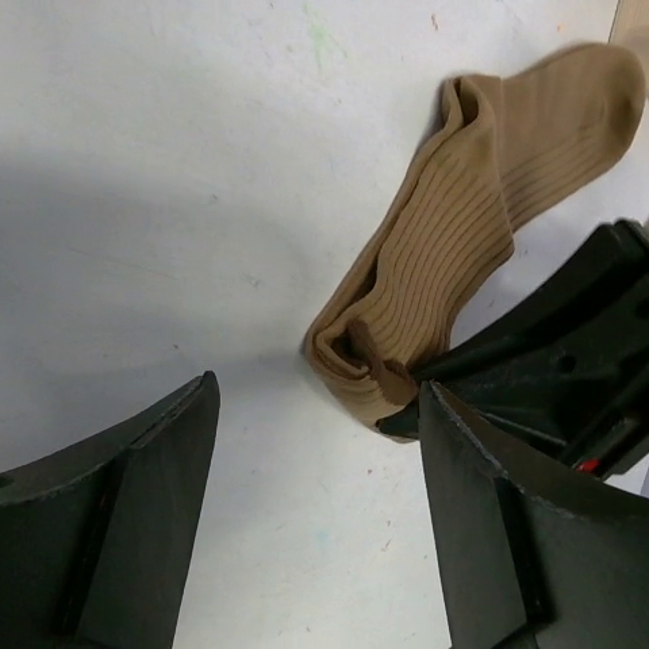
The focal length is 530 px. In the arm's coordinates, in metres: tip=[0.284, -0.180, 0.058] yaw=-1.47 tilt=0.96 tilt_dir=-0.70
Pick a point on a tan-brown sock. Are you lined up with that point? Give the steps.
Tan-brown sock: pixel (525, 138)
Spot straight below the gripper: (221, 351)
Error right in the picture: about 0.177 m
Error up in the picture: about 0.080 m
Picture right, in the arm's axes = (cos(yaw), sin(yaw)) = (cos(-1.47), sin(-1.47)) = (0.101, -0.995)
Picture up, in the arm's axes = (-sin(yaw), cos(yaw)) = (0.995, 0.101)
Move = error right * picture right + error up * picture up = 0.177 * (0.101, -0.995) + 0.080 * (0.995, 0.101) = (0.097, -0.168) m
New position = tip + move = (0.284, -0.180) + (0.097, -0.168) = (0.381, -0.348) m
Length of the move = sqrt(0.097^2 + (-0.168)^2) = 0.194 m
Lined up (within 0.02 m)? 0.194 >= 0.02, so no
